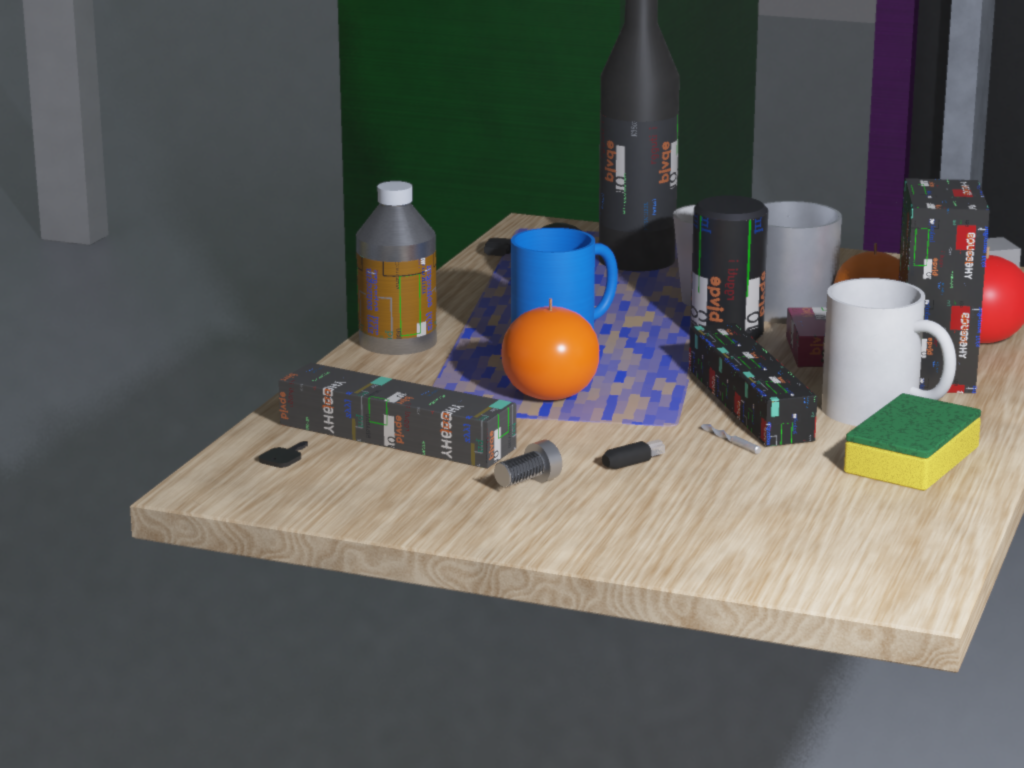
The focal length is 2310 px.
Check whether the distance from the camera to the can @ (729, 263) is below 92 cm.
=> No.
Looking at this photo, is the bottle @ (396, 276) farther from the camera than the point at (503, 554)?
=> Yes.
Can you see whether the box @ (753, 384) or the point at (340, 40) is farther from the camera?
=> The point at (340, 40).
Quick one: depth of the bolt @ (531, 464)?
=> Approximately 175 cm.
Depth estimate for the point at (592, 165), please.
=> Approximately 356 cm.
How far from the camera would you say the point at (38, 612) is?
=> Approximately 307 cm.
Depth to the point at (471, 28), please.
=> Approximately 355 cm.
